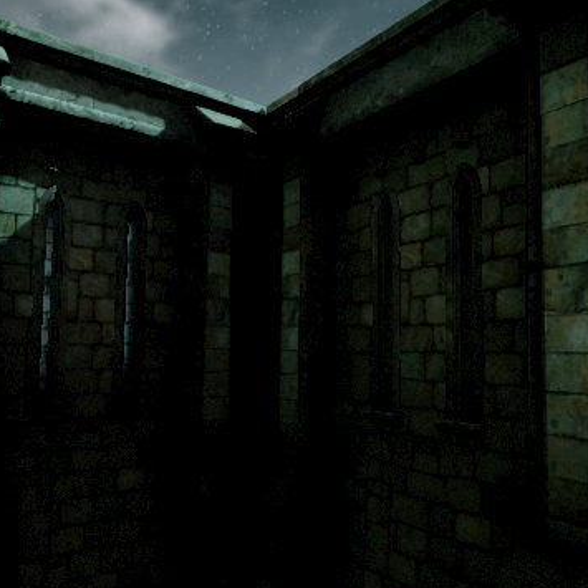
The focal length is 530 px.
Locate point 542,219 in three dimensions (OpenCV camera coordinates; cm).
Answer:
(190, -56, 440)

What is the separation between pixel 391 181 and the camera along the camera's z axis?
20.5ft

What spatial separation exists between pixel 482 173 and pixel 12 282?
5046mm

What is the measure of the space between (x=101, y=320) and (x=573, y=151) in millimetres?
5025

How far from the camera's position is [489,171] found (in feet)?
17.4

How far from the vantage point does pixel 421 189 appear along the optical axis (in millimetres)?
5902

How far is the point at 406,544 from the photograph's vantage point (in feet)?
18.2

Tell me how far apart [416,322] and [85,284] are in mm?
3834

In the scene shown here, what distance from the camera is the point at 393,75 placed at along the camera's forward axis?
6063mm

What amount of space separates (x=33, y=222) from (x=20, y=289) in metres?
0.79

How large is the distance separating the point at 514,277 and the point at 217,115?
4.22 metres

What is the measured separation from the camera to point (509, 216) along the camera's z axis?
511 cm

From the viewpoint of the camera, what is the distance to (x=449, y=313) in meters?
5.48

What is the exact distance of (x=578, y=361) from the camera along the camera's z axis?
409 cm

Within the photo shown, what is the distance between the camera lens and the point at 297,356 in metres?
6.52

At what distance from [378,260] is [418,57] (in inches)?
84.9

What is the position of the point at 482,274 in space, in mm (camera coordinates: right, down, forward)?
(1749, -170, 5258)

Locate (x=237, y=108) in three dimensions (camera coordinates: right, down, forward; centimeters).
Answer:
(-80, -254, 739)
